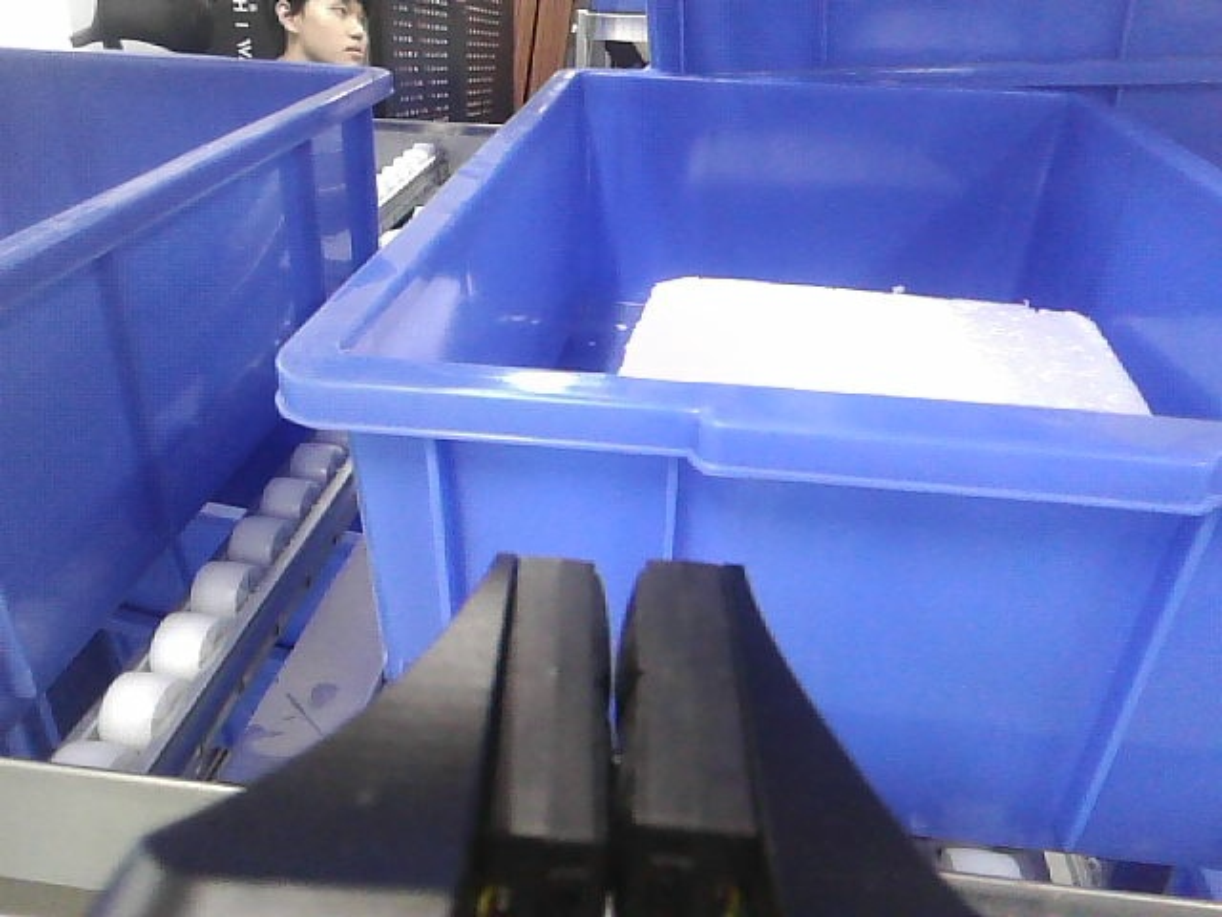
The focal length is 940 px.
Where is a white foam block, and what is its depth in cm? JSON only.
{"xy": [739, 333], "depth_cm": 50.4}
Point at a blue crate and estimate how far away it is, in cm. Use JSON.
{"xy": [188, 205], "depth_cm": 43.2}
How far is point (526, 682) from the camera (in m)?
0.091
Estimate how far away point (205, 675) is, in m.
0.398
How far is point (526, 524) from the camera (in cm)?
27.7
